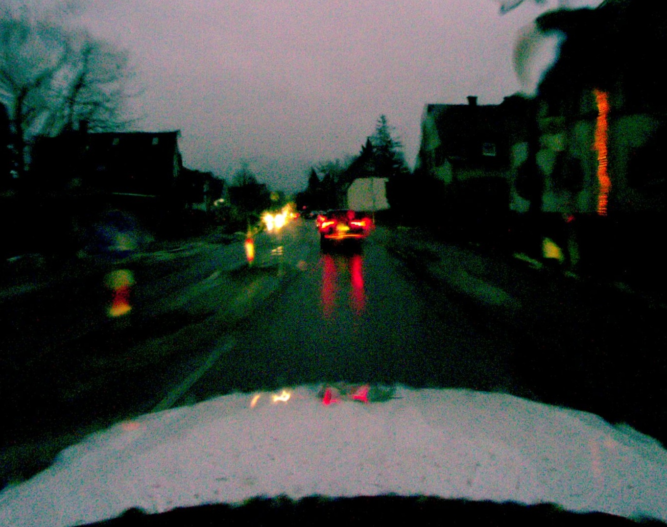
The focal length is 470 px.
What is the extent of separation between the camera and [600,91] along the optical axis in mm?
16028

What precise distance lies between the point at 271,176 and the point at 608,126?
1239 cm

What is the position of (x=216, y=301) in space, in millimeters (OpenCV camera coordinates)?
(-2027, 635, 8375)

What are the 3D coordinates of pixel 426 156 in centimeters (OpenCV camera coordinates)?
(838, -964, 4230)

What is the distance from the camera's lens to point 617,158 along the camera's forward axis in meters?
16.2

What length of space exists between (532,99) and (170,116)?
20275mm

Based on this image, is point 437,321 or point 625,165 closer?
point 437,321

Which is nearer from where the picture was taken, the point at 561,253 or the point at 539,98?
the point at 561,253

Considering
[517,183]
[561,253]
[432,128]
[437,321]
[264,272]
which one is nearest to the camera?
[437,321]

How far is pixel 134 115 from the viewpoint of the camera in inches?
842

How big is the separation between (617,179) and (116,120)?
21044 mm

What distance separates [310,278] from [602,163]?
11966mm

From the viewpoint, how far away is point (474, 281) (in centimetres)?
972

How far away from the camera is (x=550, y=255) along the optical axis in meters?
10.2

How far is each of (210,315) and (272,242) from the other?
553 centimetres

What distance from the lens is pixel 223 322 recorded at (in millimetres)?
6478

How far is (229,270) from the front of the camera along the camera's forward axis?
474 inches

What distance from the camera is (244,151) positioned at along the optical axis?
11.8m

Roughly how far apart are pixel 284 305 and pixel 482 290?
3.63 metres

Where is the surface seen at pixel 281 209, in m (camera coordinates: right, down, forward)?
(-1.35, -1.37, 12.09)

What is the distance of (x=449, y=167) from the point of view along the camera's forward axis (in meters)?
36.4

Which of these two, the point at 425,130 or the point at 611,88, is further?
the point at 425,130

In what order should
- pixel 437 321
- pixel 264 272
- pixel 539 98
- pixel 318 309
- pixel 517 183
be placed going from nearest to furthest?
pixel 437 321, pixel 318 309, pixel 264 272, pixel 539 98, pixel 517 183
